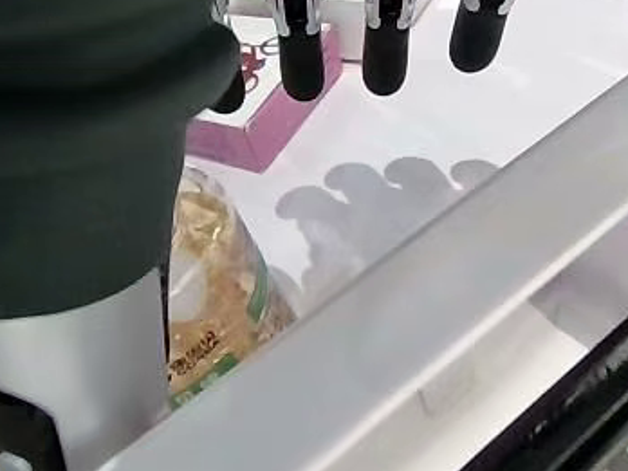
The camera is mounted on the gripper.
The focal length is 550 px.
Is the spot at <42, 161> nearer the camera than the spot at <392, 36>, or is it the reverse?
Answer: The spot at <42, 161>
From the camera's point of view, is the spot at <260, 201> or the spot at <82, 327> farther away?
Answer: The spot at <260, 201>
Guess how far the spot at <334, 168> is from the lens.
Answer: 9 inches
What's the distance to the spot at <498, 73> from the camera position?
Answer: 9 inches
